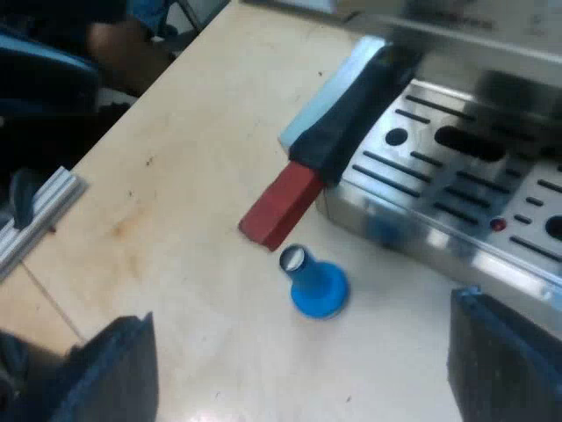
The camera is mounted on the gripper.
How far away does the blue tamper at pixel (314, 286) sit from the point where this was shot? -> 17.0 in.
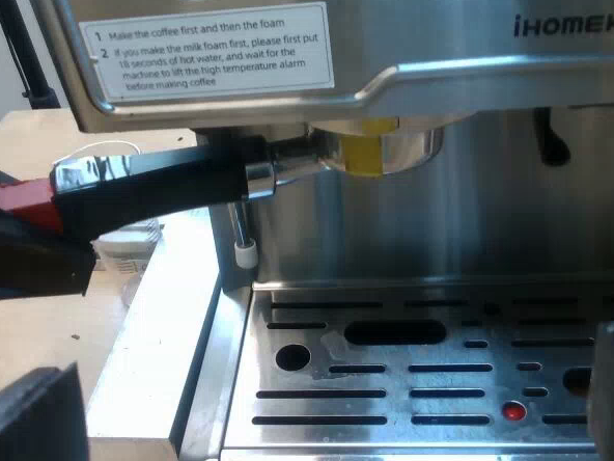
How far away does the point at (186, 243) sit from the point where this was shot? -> 17.4 in.
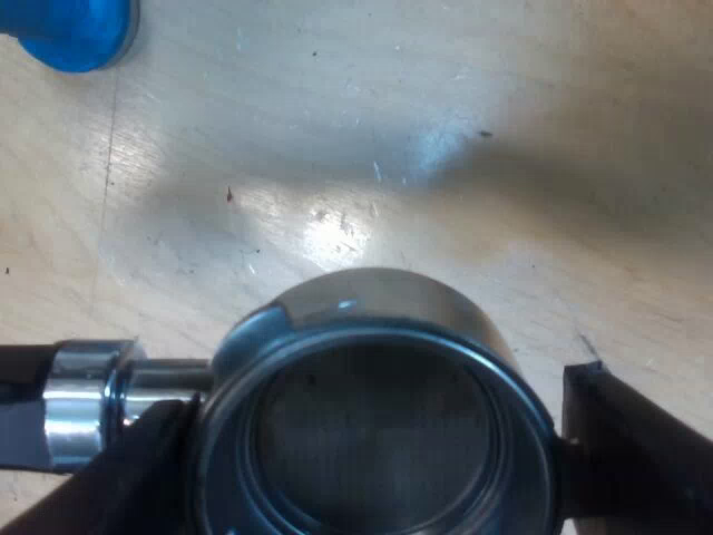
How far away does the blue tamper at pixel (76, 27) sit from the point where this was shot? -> 9.8 in.
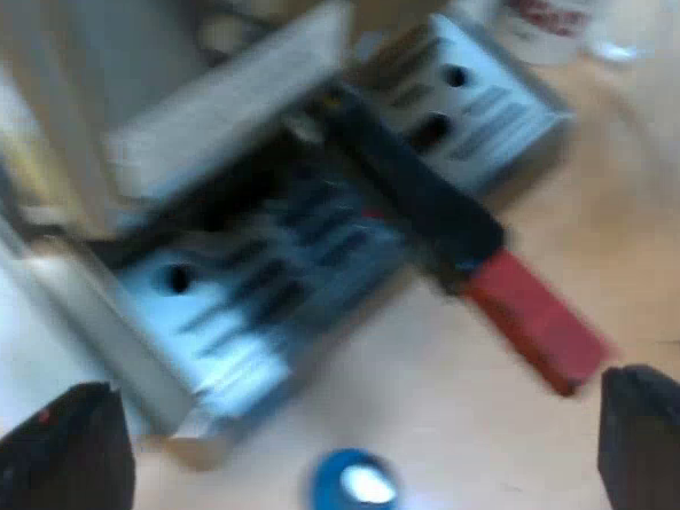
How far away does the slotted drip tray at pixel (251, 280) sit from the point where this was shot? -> 14.3 in.
